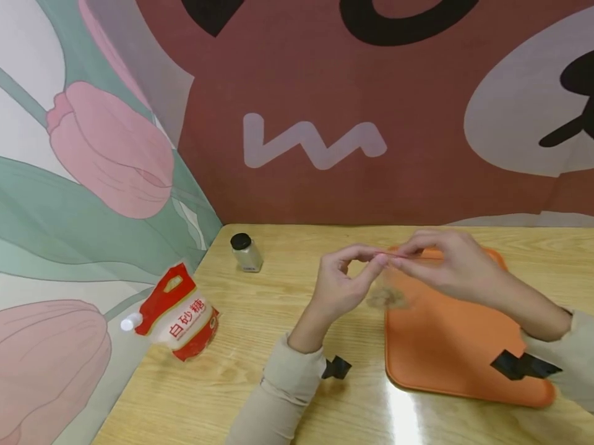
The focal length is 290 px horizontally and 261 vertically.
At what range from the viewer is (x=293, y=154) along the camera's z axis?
0.59 metres

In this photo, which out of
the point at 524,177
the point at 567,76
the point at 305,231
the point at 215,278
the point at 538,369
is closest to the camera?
the point at 538,369

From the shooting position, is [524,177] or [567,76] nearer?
[567,76]

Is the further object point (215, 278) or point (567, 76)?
point (215, 278)

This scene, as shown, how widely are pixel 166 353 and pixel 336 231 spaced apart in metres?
0.47

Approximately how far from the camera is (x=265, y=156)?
23.99 inches

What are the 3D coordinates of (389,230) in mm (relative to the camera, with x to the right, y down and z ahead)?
(223, 21, 711)

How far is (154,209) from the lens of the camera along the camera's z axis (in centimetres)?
57.7

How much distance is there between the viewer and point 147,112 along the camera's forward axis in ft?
1.88

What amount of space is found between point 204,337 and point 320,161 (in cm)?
43.3

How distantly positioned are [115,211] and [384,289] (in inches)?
18.43

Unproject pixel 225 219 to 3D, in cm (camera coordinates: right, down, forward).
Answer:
(-20.3, -1.0, 82.8)

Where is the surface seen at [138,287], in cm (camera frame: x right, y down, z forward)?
(-30.8, 14.0, 56.4)

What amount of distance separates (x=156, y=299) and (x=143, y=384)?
21.3 centimetres

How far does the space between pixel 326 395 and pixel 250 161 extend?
0.50m

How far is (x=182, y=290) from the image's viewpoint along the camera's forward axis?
0.49 metres

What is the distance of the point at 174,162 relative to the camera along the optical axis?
643 millimetres

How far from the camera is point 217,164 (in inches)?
26.09

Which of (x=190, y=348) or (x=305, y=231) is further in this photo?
(x=305, y=231)

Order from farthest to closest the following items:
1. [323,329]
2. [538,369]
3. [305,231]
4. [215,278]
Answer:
[305,231] > [215,278] > [323,329] > [538,369]

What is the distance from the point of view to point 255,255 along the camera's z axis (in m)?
0.65

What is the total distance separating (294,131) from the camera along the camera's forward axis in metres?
0.56

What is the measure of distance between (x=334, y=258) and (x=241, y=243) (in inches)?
11.76
